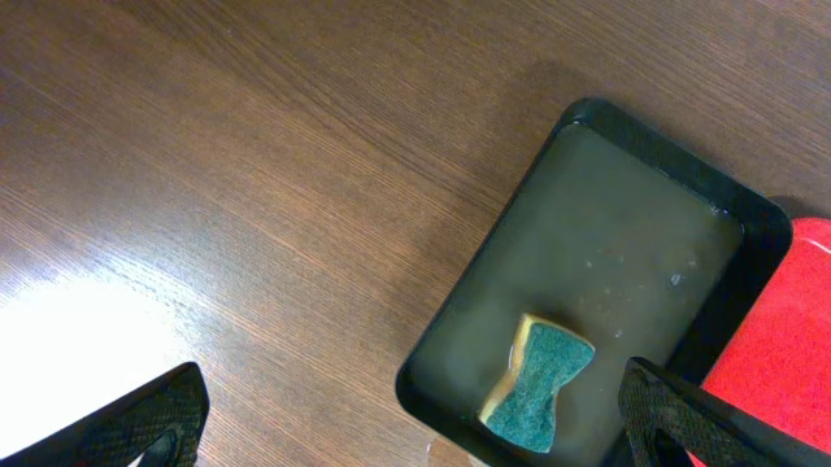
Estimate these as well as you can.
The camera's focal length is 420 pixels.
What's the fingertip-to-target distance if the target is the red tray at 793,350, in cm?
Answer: Roughly 38.7 cm.
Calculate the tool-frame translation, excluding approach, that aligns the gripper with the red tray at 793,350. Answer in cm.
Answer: Go 30.0 cm right and 15.7 cm down.
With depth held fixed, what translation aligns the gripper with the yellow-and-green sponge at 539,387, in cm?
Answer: Translate 9.1 cm right and 16.6 cm down.
